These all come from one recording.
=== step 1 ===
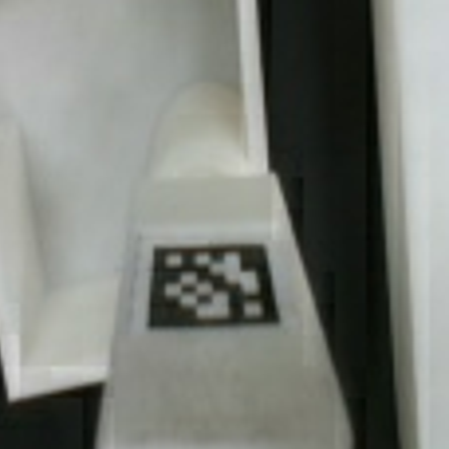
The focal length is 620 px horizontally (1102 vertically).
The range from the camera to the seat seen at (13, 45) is 15.7 cm.
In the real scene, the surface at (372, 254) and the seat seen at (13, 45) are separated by 10.2 cm, point to point.
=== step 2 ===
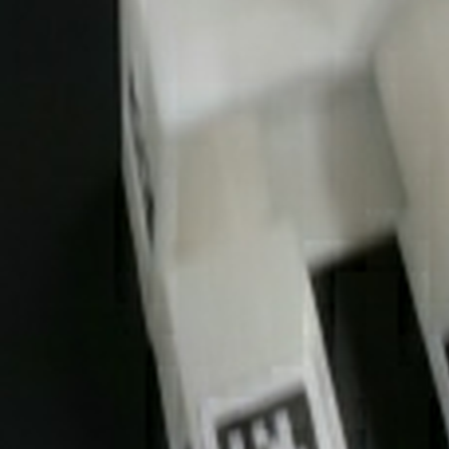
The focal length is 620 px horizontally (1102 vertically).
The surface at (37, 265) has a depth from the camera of 15.7 cm.
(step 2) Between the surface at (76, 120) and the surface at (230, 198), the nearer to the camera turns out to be the surface at (230, 198).
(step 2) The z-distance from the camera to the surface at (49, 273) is 15.7 cm.
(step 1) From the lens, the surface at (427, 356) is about 14.9 cm away.
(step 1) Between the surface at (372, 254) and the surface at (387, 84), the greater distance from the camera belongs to the surface at (372, 254).
